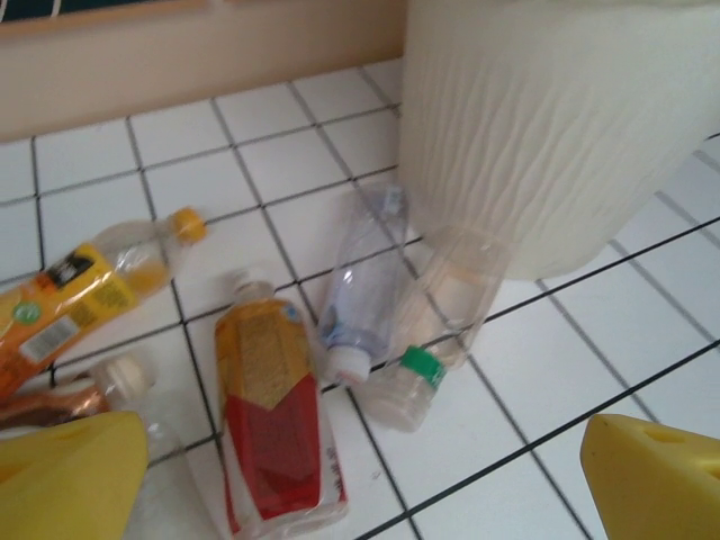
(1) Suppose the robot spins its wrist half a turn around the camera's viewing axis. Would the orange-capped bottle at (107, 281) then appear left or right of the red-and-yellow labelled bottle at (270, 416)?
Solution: Right
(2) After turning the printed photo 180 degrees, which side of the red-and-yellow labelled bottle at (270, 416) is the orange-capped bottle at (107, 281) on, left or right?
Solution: Right
